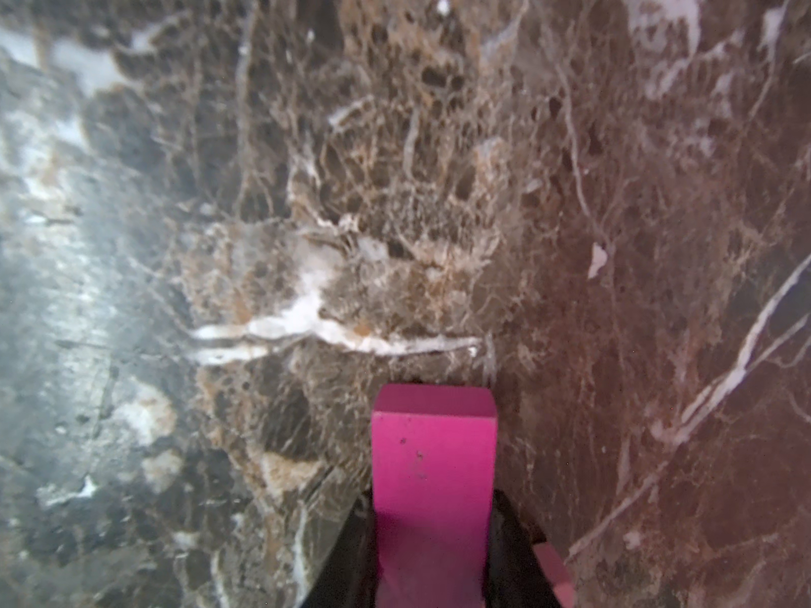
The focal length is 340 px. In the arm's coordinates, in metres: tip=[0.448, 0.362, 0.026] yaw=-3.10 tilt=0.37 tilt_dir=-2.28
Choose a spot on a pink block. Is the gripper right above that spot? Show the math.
Pink block: at (436, 425)
Going straight down, the gripper lands at: (428, 507)
Error right in the image: about -0.001 m
Error up in the image: about 0.029 m
Image right, in the arm's axes = (cos(yaw), sin(yaw)) = (cos(-3.10), sin(-3.10)) = (-0.999, -0.042)
Image up, in the arm's axes = (-sin(yaw), cos(yaw)) = (0.042, -0.999)
Move = error right * image right + error up * image up = -0.001 * (-0.999, -0.042) + 0.029 * (0.042, -0.999) = (0.002, -0.029) m
Target = tip + move = (0.448, 0.362) + (0.002, -0.029) = (0.450, 0.333) m
Length of the move = sqrt(0.002^2 + (-0.029)^2) = 0.029 m
Lined up (within 0.02 m)? 0.029 >= 0.02, so no
